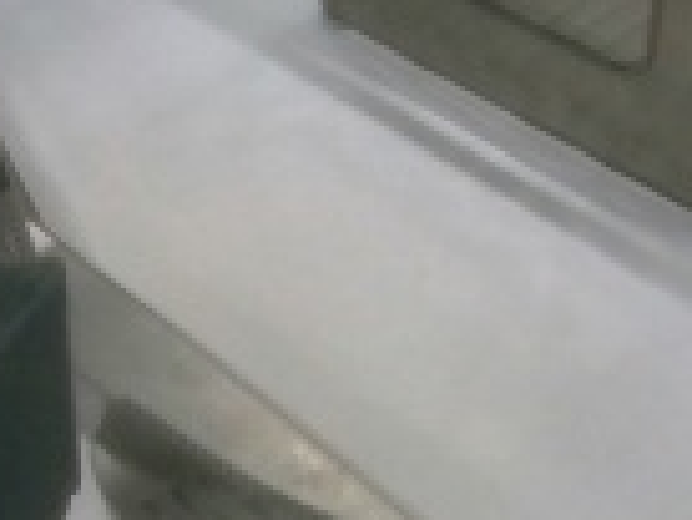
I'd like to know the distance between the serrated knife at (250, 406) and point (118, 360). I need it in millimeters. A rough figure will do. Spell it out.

Thirty-three millimetres.

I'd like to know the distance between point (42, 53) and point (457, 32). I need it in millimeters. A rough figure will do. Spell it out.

One hundred twenty-five millimetres.

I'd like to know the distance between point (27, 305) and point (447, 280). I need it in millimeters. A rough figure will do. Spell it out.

One hundred seventy-two millimetres.

